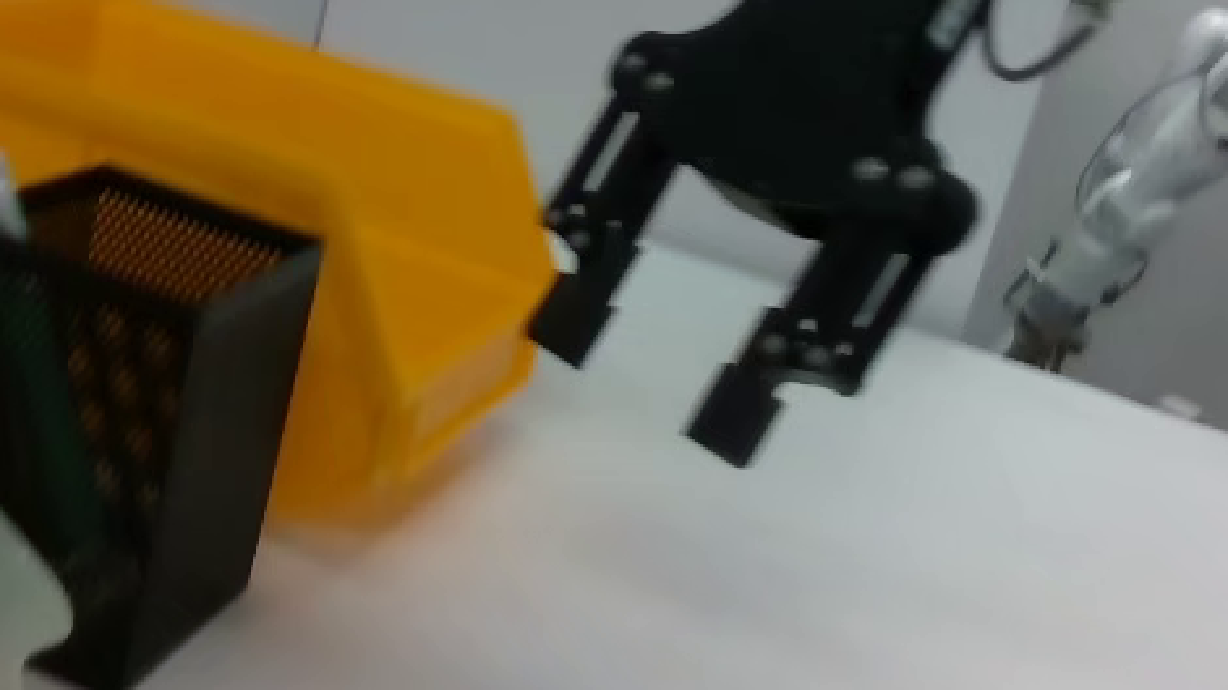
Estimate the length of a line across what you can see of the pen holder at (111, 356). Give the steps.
Real size ~ 12.8 cm
Edges: (38, 665), (146, 183)
Size in the image = sqrt((146 - 38)**2 + (665 - 183)**2) = 494 px
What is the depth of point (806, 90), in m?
0.37
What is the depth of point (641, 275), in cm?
82.8
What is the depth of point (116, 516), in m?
0.38
